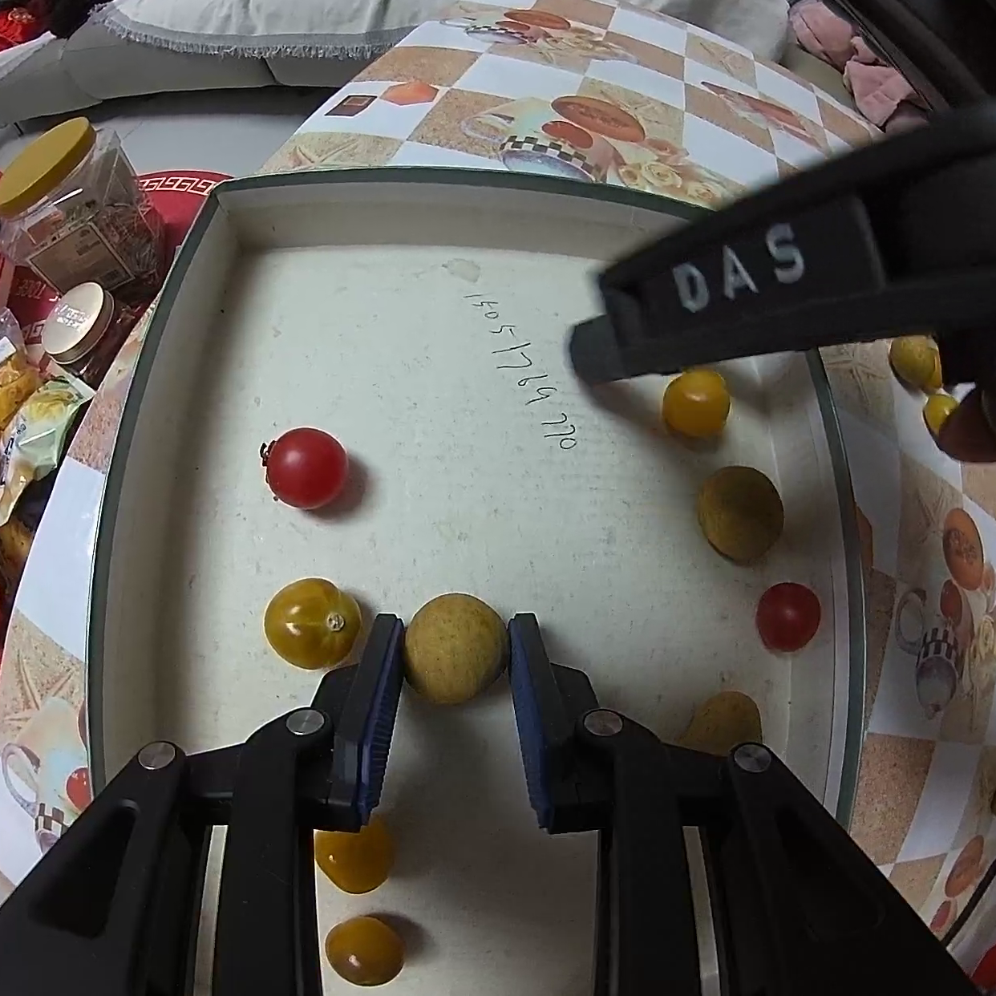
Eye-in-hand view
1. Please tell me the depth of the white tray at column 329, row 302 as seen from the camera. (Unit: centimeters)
Looks like 15.8 centimeters.
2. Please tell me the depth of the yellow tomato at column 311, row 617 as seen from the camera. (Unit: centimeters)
Looks like 11.0 centimeters.
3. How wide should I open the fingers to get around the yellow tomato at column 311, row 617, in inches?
Probably around 0.9 inches.
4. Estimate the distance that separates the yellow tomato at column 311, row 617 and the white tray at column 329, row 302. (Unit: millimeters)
Estimated: 108 millimeters.
